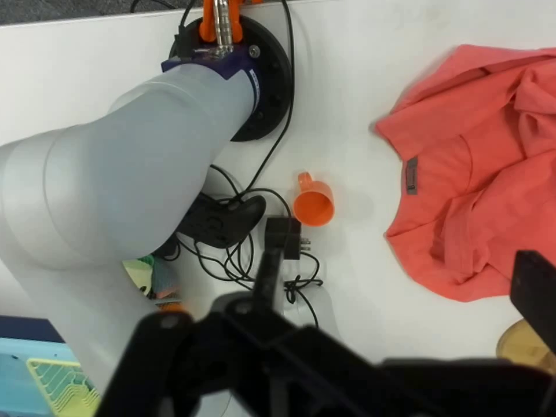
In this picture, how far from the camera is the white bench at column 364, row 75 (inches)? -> 20.7 in
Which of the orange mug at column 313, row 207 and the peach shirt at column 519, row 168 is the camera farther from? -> The orange mug
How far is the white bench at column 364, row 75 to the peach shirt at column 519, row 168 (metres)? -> 0.224 m
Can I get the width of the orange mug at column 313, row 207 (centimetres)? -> 5.4 cm
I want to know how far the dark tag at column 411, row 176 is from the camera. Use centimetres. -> 57.8 cm
